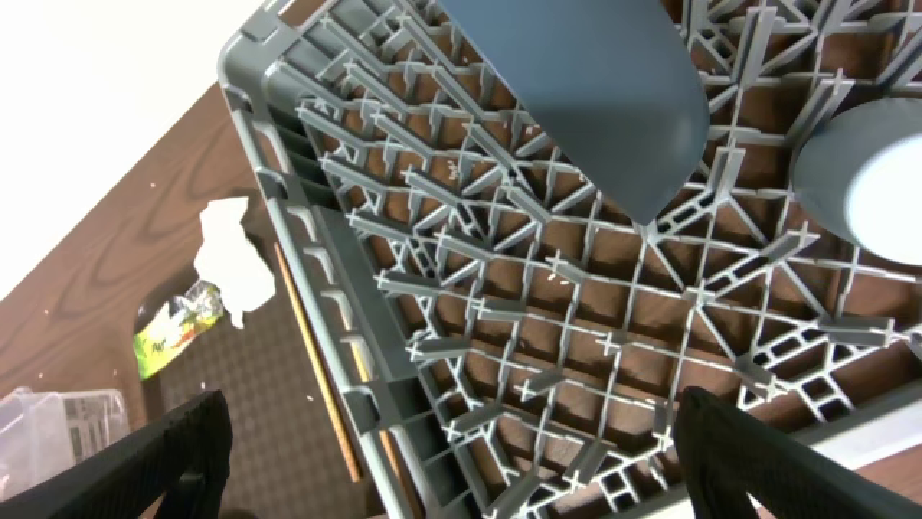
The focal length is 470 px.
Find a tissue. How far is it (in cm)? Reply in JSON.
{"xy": [228, 264], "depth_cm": 48.0}
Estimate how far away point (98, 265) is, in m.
0.611
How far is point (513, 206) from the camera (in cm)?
36.2
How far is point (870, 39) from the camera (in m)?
0.284
